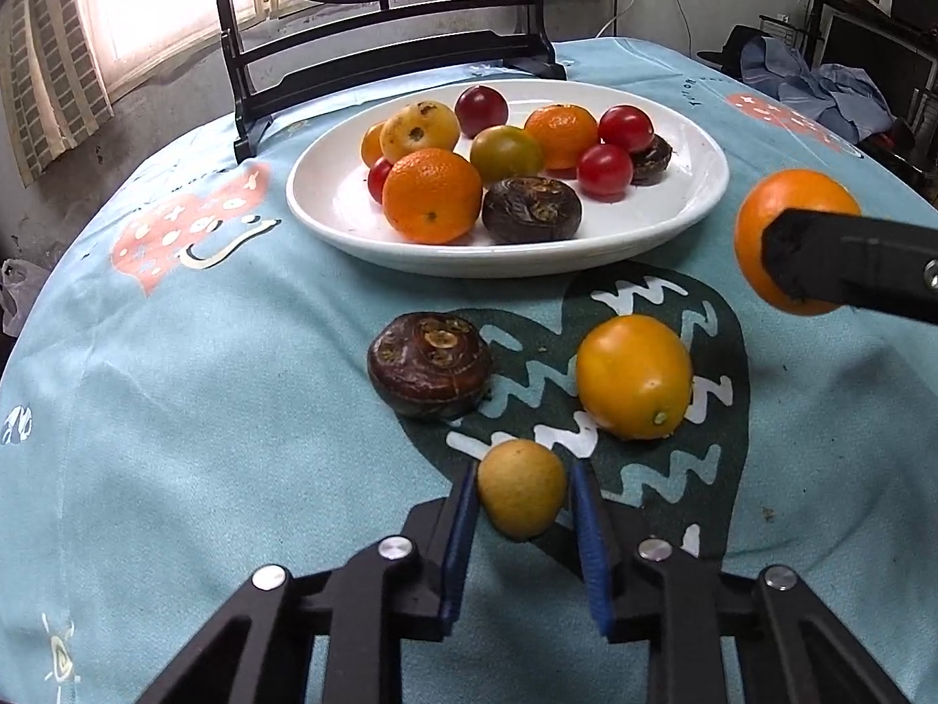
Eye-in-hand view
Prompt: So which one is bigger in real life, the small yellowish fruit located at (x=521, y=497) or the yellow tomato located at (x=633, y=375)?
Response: the yellow tomato

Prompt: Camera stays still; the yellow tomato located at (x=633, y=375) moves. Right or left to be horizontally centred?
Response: left

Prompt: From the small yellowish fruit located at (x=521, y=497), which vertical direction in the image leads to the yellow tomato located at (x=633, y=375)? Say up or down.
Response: up

